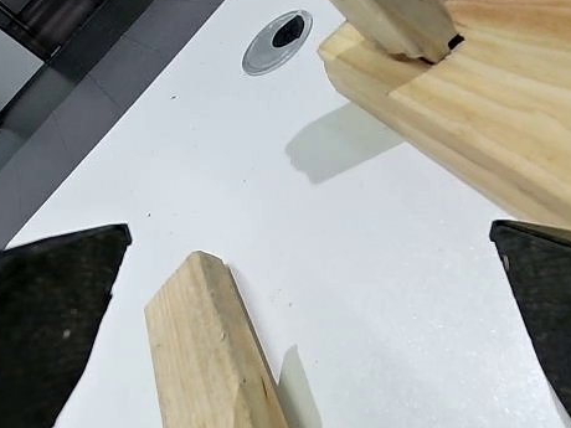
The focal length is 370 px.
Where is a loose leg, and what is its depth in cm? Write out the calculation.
Position in the image: (221, 408)
Endpoints: (162, 420), (271, 375)
Span in pixels = √((271 − 162)² + (420 − 375)²) = 118 px
Physical span ≈ 4.5 cm
Distance = focal length × physical span ÷ span in pixels = 370 × 4.5 ÷ 118 = 14.1 cm
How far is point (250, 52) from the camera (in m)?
0.308
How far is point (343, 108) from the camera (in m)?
0.215
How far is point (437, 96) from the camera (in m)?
0.142
